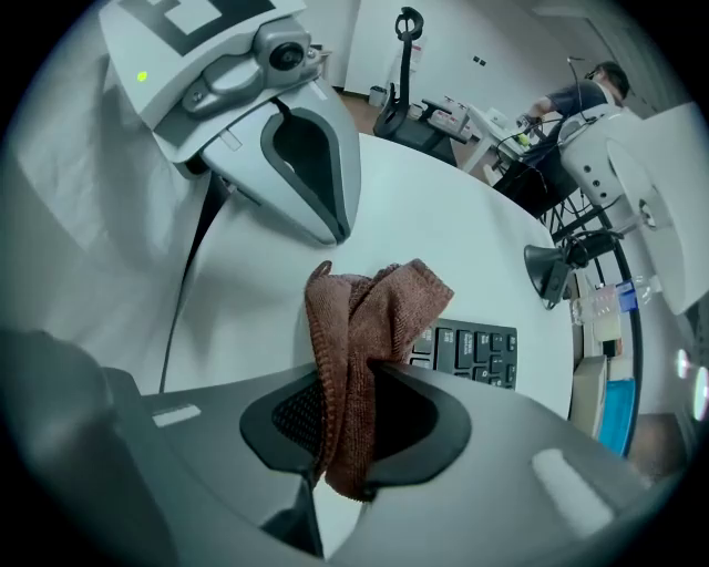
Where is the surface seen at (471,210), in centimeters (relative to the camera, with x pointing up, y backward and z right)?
(9.8, -20.0, 16.3)

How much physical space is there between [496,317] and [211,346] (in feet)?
0.89

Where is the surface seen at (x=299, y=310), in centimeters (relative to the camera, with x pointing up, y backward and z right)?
(-2.3, -12.0, -4.2)

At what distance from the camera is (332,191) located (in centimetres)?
10.3

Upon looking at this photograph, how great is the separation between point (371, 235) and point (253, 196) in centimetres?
10.3

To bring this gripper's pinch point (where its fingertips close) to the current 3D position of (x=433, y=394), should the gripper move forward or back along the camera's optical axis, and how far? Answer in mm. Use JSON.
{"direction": "back", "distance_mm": 51}

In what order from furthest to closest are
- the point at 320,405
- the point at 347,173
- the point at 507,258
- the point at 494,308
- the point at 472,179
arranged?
the point at 472,179 → the point at 507,258 → the point at 494,308 → the point at 347,173 → the point at 320,405

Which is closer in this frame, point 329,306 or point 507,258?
point 329,306

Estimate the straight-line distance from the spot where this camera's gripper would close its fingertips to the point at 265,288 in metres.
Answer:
0.08

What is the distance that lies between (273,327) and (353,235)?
0.10 meters

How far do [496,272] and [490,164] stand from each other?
10.226 feet

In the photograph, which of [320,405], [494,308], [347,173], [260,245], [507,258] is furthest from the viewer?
[507,258]

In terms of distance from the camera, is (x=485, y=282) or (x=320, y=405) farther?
(x=485, y=282)

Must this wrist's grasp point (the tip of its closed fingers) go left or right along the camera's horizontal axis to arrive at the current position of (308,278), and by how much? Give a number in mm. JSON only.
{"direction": "left", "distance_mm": 31}

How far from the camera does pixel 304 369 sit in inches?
3.44

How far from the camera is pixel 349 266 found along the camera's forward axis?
13.9 centimetres

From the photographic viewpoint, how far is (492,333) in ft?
0.39

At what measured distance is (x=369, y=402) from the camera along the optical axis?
0.285 ft

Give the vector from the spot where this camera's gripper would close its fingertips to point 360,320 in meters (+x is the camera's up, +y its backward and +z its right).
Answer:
(0.027, -0.001, 0.010)

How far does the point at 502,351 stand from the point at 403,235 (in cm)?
14.4

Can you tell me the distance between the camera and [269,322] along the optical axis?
11.3 centimetres

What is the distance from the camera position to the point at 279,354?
4.23 inches

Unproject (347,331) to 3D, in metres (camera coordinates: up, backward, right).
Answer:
(-0.032, -0.103, -0.006)

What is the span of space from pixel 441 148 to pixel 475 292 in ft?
3.93

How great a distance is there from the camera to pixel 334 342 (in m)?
0.10

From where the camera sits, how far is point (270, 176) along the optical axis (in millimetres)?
78
